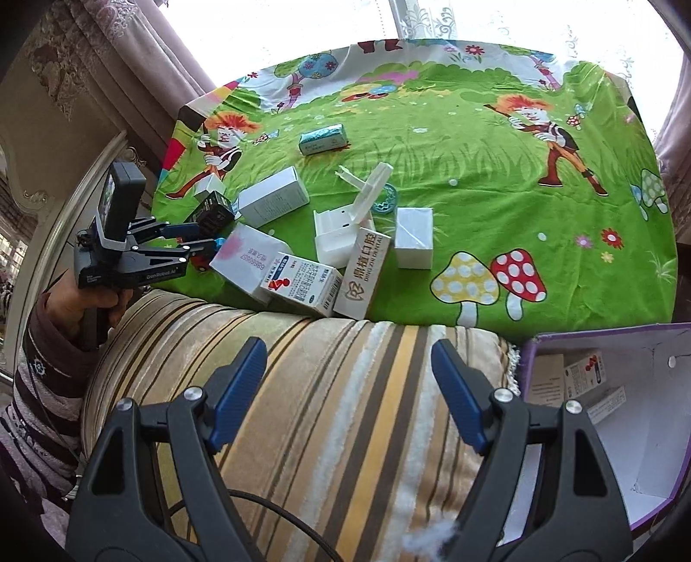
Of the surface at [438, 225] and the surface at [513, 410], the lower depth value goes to the surface at [513, 410].
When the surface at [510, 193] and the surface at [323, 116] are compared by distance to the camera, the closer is the surface at [510, 193].
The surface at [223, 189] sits 41.6cm from the camera.
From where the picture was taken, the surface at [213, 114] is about 46.4cm away.
